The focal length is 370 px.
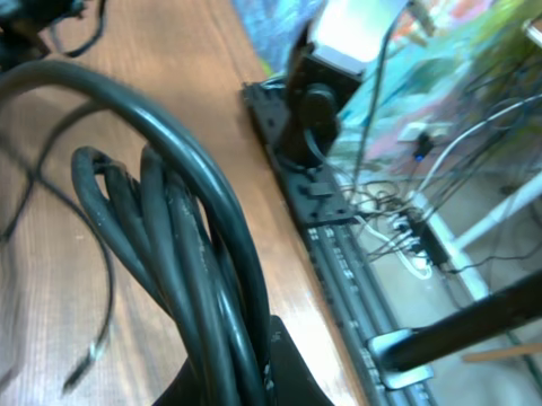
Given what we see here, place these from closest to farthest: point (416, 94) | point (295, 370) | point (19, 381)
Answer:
1. point (295, 370)
2. point (19, 381)
3. point (416, 94)

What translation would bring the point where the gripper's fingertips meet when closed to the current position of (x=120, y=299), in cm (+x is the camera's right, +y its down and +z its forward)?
(-12.9, 5.2, 22.6)

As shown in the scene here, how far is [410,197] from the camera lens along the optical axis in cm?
170.9

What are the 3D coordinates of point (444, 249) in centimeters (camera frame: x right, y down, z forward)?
(74.9, 20.4, 161.8)

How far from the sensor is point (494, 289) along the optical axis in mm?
1580

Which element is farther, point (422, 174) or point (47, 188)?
point (422, 174)

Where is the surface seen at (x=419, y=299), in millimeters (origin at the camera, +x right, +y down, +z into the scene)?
(580, 378, 1457)

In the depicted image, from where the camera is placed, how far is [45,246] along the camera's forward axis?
0.329 metres

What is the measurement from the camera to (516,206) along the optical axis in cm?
136.6

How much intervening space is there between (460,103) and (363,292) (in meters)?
1.359

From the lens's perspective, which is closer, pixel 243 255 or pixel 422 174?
pixel 243 255

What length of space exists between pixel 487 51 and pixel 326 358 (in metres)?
1.338

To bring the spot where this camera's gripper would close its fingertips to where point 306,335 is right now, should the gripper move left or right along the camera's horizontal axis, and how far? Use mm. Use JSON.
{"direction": "right", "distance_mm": 39}

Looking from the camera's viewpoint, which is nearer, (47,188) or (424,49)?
(47,188)

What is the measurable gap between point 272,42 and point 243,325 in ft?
3.435

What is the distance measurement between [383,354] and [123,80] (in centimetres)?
45.7

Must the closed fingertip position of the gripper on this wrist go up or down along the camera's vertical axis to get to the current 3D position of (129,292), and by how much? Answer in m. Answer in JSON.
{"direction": "down", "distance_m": 0.048}

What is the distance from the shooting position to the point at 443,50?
3.998 ft

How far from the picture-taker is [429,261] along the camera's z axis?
1.590 m

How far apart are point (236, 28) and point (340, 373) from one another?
578mm

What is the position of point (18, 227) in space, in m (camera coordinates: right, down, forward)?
(-0.237, 0.023, 0.331)

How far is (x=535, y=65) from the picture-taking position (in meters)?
1.272

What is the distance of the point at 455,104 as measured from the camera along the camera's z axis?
1467mm

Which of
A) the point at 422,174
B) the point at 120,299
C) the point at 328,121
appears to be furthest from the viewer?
the point at 422,174

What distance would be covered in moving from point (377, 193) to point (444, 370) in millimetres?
747

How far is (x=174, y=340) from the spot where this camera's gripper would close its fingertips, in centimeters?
24.8

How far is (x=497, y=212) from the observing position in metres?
1.436
